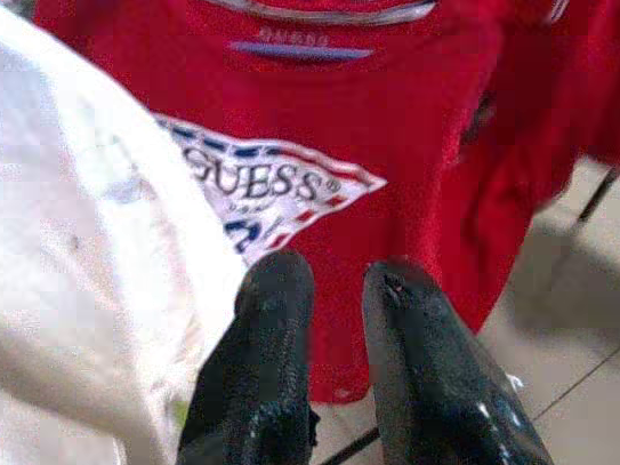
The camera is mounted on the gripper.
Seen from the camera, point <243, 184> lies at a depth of 42 cm.
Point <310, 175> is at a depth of 42 cm.
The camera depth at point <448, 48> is 33 cm.
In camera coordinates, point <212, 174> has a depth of 41 cm.
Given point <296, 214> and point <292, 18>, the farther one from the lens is point <296, 214>.
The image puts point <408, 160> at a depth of 39 cm.
